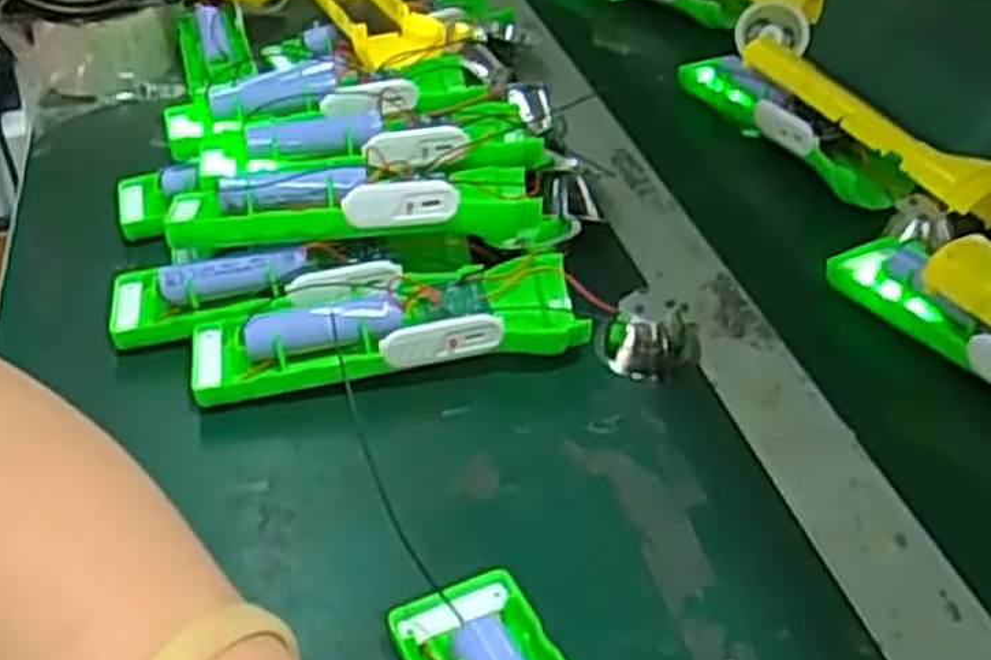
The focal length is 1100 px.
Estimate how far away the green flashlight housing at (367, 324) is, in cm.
46.4
